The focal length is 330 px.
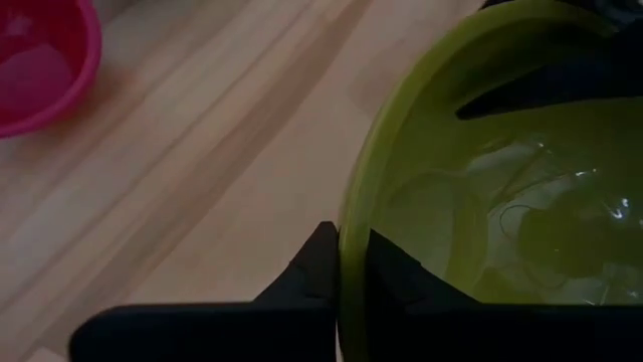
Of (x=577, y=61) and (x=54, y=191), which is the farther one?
(x=54, y=191)

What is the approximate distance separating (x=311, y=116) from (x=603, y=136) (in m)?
0.190

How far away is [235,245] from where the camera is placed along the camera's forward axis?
0.786ft

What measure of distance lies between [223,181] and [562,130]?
0.692 ft

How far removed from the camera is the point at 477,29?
10.6 cm

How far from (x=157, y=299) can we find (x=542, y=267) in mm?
230

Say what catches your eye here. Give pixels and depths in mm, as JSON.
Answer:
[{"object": "bowl", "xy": [427, 216], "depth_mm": 140}]

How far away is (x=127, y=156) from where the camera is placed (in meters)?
0.230

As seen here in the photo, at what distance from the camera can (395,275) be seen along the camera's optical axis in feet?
0.230

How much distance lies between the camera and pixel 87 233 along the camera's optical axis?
0.707ft

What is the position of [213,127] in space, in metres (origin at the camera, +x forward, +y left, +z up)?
(0.250, 0.085, 0.044)

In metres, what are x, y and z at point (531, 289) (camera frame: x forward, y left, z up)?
(0.149, -0.096, -0.048)

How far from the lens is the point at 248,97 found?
0.857ft

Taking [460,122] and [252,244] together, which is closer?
[460,122]

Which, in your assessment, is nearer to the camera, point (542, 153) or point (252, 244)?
point (542, 153)

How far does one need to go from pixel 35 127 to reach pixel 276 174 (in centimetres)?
14.6

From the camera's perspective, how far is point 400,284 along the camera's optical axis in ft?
0.217

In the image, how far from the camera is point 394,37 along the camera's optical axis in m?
0.309
